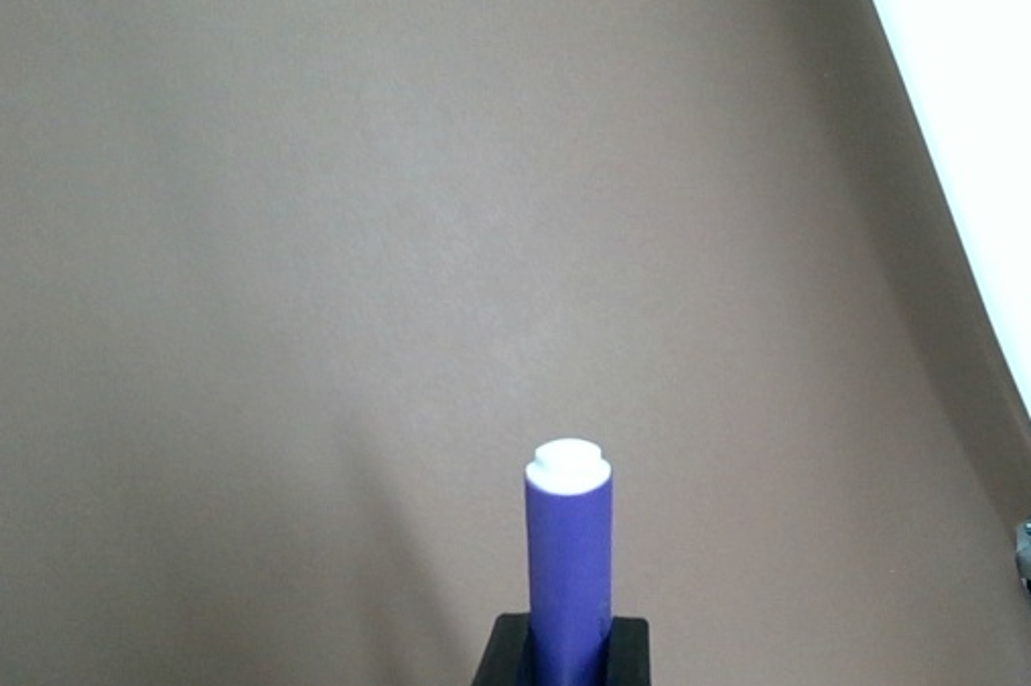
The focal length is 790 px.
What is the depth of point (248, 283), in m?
0.35
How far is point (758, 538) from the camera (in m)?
0.42
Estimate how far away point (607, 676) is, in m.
0.14
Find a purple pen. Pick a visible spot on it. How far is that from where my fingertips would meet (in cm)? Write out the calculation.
Where the fingertips would meet: pixel (569, 665), depth: about 16.4 cm
Purple pen: pixel (569, 475), depth: about 13.6 cm
Ahead = object depth - fingertip depth = 13.6 - 16.4 = -2.8 cm
Right of the fingertips: about 0.2 cm
Down from the fingertips: about -4.4 cm
Straight-line distance = sqrt(ahead^2 + right^2 + down^2) = sqrt((-2.8)^2 + 0.2^2 + (-4.4)^2) = 5.2 cm
